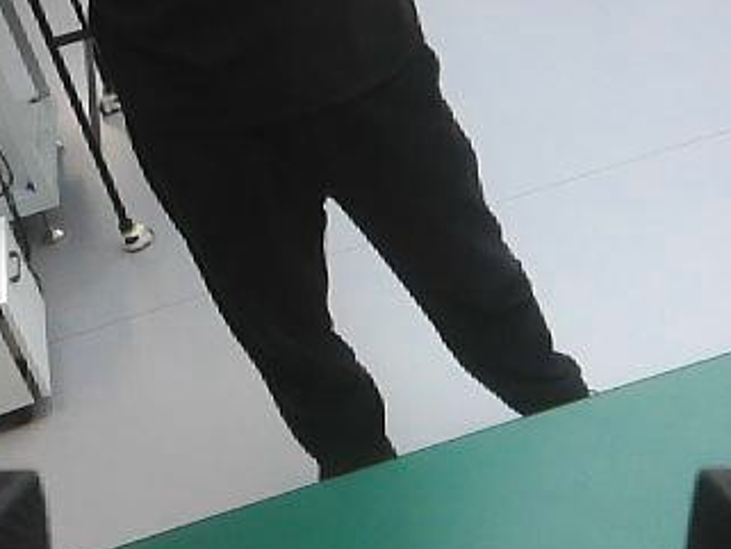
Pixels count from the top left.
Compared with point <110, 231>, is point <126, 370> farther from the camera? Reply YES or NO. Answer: NO.
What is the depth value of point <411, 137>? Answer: 1.36 m.
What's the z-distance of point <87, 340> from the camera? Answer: 2.61 m.
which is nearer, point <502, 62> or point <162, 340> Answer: Point <162, 340>.
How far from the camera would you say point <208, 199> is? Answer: 1.38 m.
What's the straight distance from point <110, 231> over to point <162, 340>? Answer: 0.60 m.
